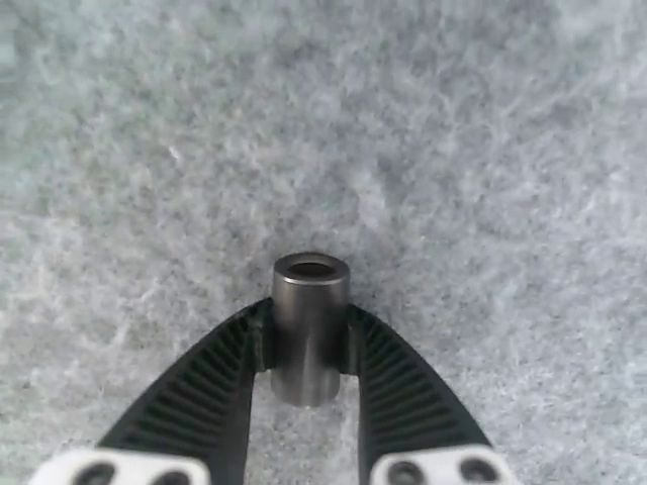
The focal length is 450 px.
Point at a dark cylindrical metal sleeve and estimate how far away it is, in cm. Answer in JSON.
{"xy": [310, 285], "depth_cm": 10.3}
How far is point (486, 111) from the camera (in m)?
0.11
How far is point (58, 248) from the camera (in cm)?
11.4
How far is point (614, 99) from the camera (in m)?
0.10
